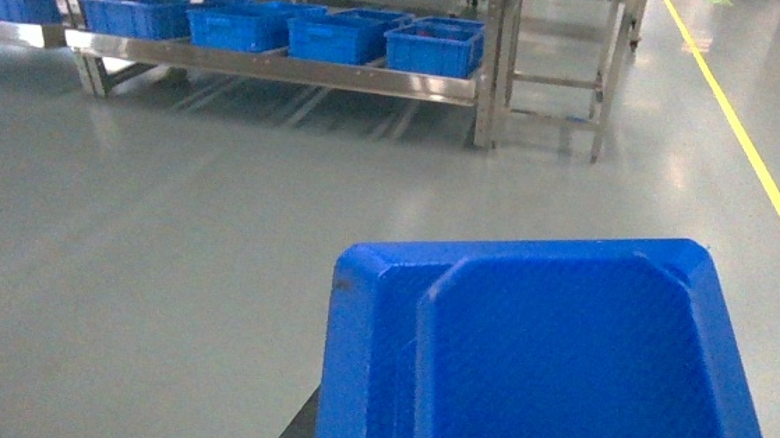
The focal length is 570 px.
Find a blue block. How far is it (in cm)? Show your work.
Pixel: (535, 403)
Edge pixels: (321, 402), (751, 402)
Size in the image = 751 - 321 = 430 px
True size ≈ 4.9 cm
Distance from the camera = focal length * true size / size in the image = 570 * 4.9 / 430 = 6.5 cm
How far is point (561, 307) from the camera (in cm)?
6.5
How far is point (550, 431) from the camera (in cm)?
6.2
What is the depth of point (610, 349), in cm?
6.5
